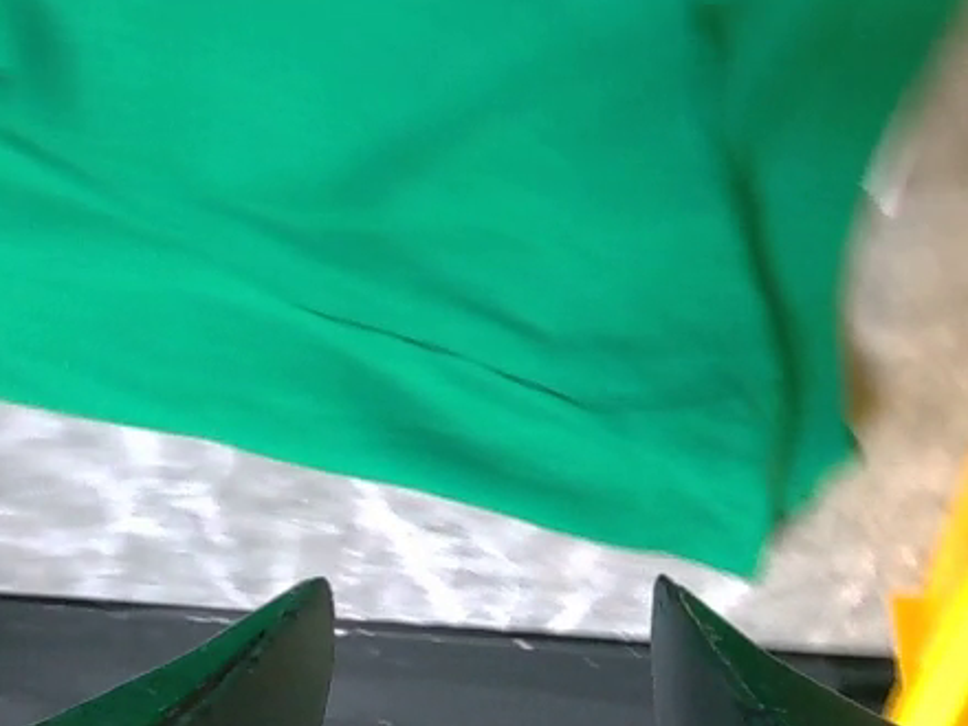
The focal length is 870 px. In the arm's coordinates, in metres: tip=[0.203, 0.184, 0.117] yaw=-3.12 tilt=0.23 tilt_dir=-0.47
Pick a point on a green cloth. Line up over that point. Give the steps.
Green cloth: pixel (469, 234)
Going straight down, the gripper lands at: (586, 283)
Offset right in the image ~ -0.030 m
Offset up in the image ~ 0.012 m
Image right, in the arm's axes = (cos(yaw), sin(yaw)) = (cos(-3.12), sin(-3.12)) = (-1.000, -0.022)
Image up, in the arm's axes = (-sin(yaw), cos(yaw)) = (0.022, -1.000)
Move = offset right * image right + offset up * image up = -0.030 * (-1.000, -0.022) + 0.012 * (0.022, -1.000) = (0.030, -0.011) m
Goal = tip + move = (0.203, 0.184) + (0.030, -0.011) = (0.233, 0.173) m
Distance to move = sqrt(0.030**2 + (-0.011)**2) = 0.032 m
Lined up already (within 0.02 m)? 0.032 >= 0.02, so no
